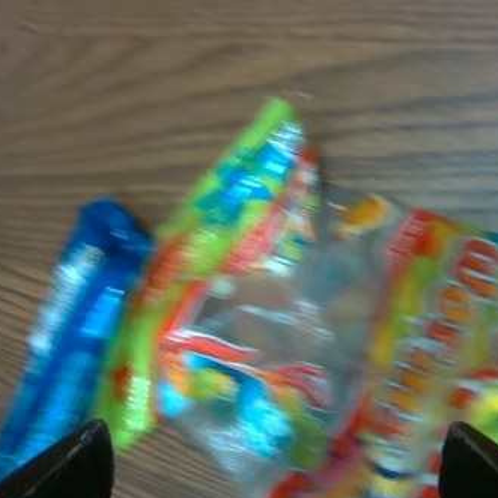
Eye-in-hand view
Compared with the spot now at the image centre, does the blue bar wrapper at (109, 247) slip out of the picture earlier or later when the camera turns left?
later
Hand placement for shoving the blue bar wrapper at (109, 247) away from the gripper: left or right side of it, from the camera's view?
right
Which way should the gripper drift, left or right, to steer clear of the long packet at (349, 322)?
left
